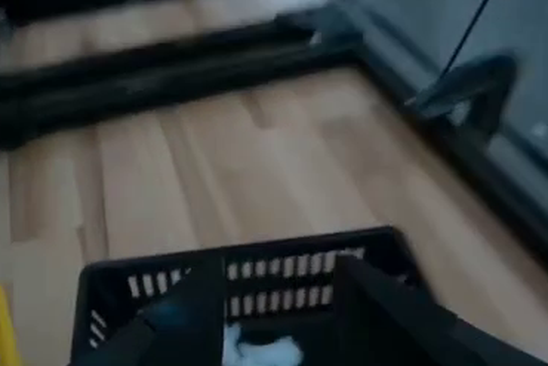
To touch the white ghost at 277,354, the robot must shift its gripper 1.3 cm right, 10.3 cm down and 9.9 cm forward.
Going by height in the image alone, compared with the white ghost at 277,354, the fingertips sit higher.
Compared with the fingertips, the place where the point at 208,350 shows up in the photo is lower.
